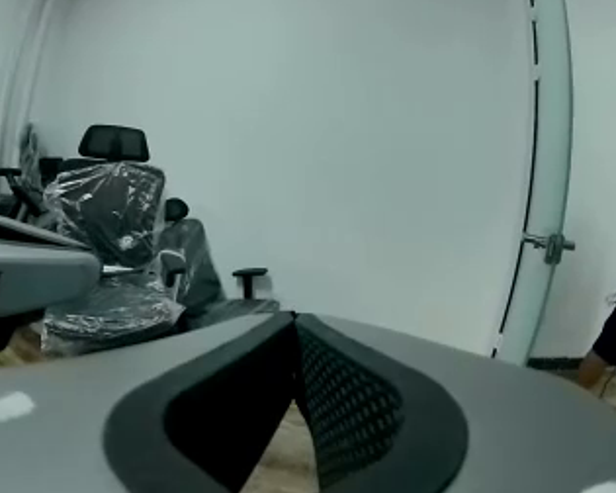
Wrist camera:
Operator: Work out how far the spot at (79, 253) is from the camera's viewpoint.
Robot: 0.14 meters
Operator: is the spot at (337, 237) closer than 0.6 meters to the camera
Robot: nope
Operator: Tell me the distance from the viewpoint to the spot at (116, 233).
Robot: 1.14 meters
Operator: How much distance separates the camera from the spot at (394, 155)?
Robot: 1.35 meters
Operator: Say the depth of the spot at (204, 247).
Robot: 1.63 meters
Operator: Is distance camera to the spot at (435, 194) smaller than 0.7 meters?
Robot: nope
